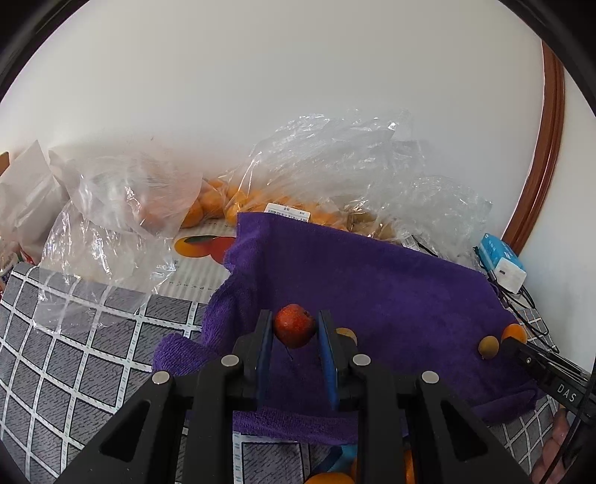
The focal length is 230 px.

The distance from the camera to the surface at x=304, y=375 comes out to six inches.
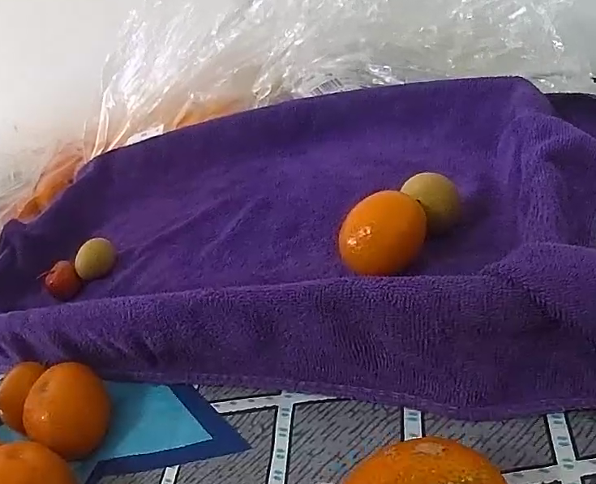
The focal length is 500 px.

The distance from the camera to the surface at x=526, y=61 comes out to fourteen inches.
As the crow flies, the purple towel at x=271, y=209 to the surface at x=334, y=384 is six inches.
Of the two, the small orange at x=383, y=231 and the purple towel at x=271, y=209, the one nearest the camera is the small orange.
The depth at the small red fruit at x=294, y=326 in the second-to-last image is four inches.
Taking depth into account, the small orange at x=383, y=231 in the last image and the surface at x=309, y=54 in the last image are ten inches apart.
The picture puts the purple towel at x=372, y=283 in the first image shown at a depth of ten inches.
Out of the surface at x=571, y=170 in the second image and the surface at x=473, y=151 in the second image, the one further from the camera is the surface at x=473, y=151 in the second image.
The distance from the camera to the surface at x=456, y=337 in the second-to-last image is eight inches.
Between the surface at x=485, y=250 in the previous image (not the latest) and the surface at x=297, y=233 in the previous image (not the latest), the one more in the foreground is the surface at x=297, y=233 in the previous image (not the latest).
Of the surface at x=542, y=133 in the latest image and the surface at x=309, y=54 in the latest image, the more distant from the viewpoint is the surface at x=309, y=54 in the latest image.
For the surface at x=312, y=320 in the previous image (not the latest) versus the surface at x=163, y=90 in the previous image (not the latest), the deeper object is the surface at x=163, y=90 in the previous image (not the latest).
